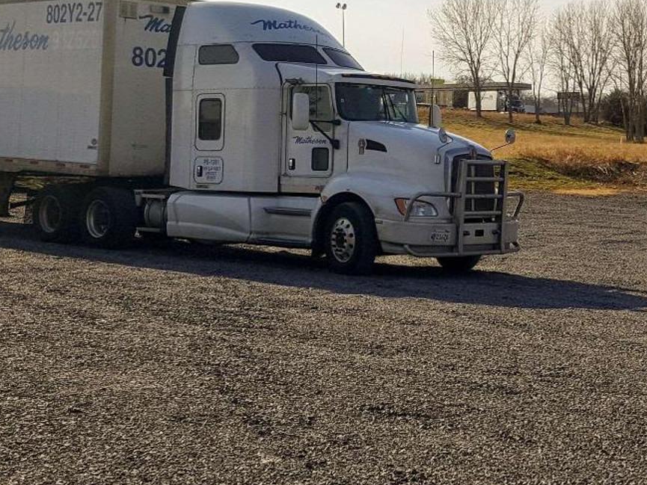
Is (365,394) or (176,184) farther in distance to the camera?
(176,184)

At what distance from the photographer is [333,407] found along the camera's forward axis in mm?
8209

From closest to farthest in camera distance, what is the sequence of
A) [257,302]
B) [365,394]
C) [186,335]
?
[365,394], [186,335], [257,302]

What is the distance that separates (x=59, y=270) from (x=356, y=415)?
876cm

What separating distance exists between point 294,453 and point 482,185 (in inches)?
395

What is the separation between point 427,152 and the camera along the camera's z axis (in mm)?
16282

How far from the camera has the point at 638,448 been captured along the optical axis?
23.4ft

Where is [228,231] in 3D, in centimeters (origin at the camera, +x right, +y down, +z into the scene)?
(-137, -17, 1821)

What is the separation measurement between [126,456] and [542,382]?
3.44m

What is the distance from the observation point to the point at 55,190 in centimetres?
2046

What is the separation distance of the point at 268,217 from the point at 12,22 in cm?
628

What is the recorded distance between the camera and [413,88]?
1790 centimetres

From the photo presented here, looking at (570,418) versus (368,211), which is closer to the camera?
(570,418)

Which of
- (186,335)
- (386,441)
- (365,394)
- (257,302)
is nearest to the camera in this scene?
(386,441)

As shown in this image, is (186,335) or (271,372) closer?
(271,372)

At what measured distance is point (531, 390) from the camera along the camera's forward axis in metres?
8.80

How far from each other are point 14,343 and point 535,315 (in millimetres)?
5189

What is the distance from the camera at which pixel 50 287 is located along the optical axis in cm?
1426

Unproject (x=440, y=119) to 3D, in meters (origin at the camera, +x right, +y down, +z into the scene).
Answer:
(1.56, -1.65, 16.65)

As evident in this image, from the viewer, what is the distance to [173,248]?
20.4 m

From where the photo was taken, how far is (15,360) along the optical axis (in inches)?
381

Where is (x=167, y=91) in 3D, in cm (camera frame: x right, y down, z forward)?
(-238, -231, 1924)

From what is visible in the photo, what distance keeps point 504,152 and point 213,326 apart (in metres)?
43.3
